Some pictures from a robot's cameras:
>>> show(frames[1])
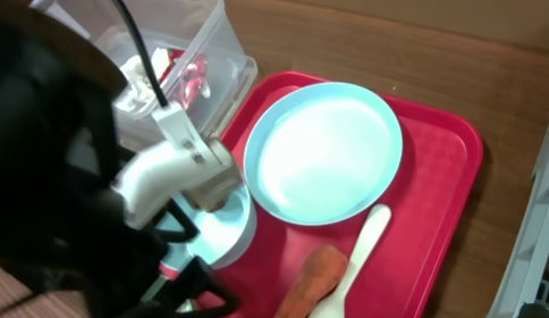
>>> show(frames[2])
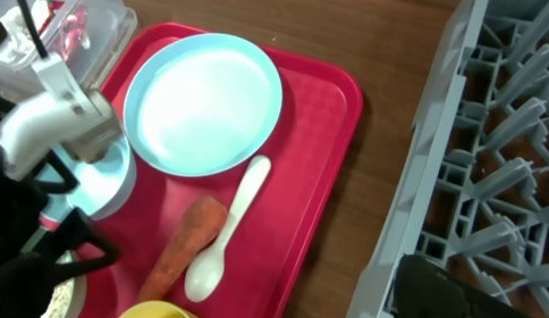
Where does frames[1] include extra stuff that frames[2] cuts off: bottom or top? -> Top
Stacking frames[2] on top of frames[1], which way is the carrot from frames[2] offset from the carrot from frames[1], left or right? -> Left
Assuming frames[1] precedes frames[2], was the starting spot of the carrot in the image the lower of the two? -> Yes
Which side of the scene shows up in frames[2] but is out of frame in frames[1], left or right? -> Right
